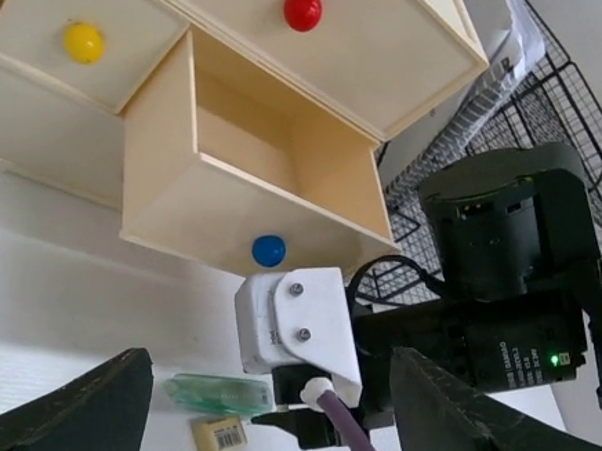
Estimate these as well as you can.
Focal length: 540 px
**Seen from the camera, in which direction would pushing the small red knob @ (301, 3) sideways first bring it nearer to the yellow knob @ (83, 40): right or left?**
left

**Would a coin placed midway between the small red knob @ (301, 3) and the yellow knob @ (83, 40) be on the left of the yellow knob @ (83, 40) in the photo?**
no

